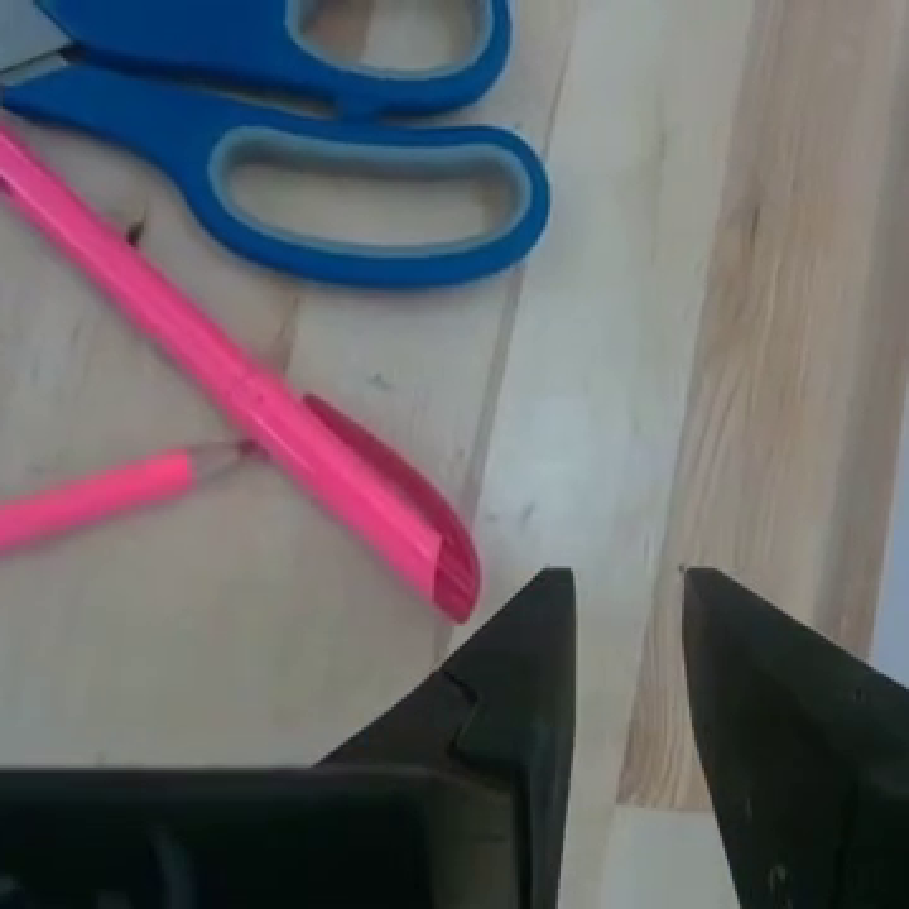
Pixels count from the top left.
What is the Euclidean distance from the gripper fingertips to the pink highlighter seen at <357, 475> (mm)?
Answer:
71 millimeters
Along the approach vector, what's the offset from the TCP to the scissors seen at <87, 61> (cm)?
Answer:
7.5 centimeters
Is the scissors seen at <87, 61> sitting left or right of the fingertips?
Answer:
Left
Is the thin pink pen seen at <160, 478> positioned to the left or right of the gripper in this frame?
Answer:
Left
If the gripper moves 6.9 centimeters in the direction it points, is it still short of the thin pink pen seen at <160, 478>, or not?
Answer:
Nope
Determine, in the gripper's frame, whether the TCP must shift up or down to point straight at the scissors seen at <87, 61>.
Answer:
Up
